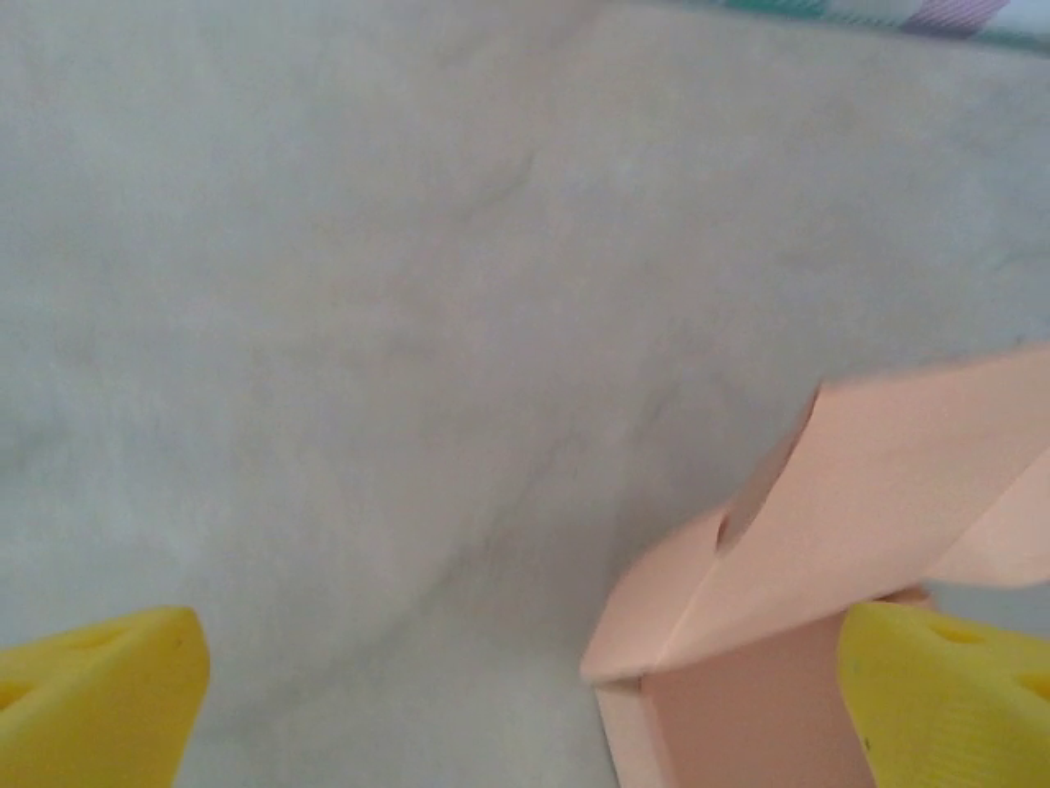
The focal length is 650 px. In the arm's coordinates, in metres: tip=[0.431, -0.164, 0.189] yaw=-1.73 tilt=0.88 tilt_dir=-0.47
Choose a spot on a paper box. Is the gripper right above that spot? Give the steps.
Paper box: pixel (909, 480)
Where the gripper would land: (366, 644)
Error right in the picture ≈ 0.141 m
Error up in the picture ≈ 0.044 m
Picture right, in the arm's axes = (cos(yaw), sin(yaw)) = (cos(-1.73), sin(-1.73)) = (-0.159, -0.987)
Picture up, in the arm's axes = (-sin(yaw), cos(yaw)) = (0.987, -0.159)
Move = error right · picture right + error up · picture up = 0.141 · (-0.159, -0.987) + 0.044 · (0.987, -0.159) = (0.021, -0.146) m
Target = tip + move = (0.431, -0.164) + (0.021, -0.146) = (0.452, -0.310) m
Distance to move = √(0.021² + (-0.146)²) = 0.148 m
Lined up (within 0.02 m)? 0.148 ≥ 0.02, so no
